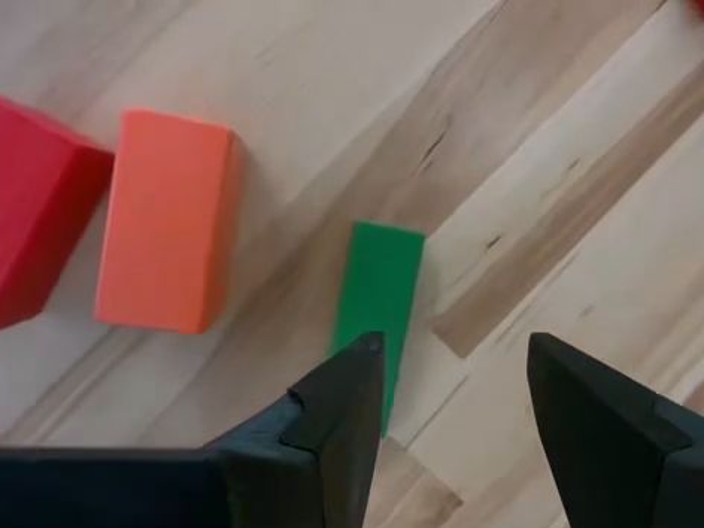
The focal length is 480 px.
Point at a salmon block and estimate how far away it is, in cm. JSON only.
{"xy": [176, 173], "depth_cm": 13.0}
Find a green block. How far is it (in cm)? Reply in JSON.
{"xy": [385, 248], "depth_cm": 16.2}
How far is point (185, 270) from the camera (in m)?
0.133
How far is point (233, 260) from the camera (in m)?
0.159
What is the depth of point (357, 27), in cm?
15.9
